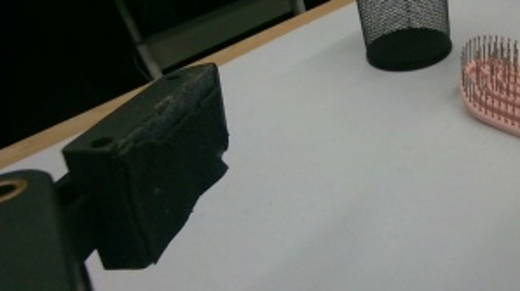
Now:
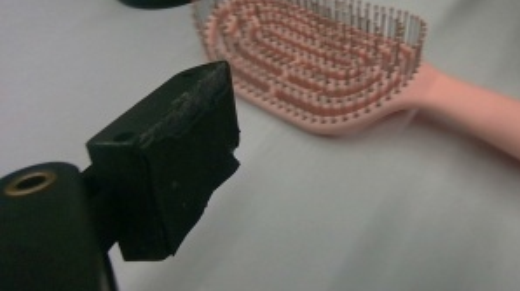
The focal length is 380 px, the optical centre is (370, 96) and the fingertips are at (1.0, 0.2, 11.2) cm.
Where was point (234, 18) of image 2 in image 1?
[480, 73]
